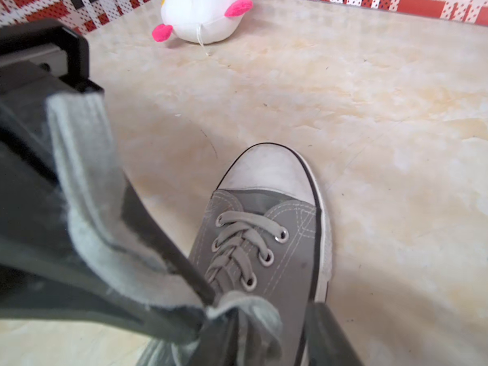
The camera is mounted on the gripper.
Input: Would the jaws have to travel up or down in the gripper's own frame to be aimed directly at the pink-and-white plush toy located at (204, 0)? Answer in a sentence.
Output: For pointing at the pink-and-white plush toy located at (204, 0), the required vertical shift in the end effector's frame is up.
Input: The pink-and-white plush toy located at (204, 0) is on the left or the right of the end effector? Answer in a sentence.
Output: To center on the pink-and-white plush toy located at (204, 0), the arm must translate left.
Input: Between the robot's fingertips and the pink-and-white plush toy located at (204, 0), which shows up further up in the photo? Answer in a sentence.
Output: The pink-and-white plush toy located at (204, 0) is further up in the photo.
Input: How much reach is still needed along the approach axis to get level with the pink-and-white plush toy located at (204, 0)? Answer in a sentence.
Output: Along where the gripper points, the separation between its tips and the pink-and-white plush toy located at (204, 0) is 341 mm.
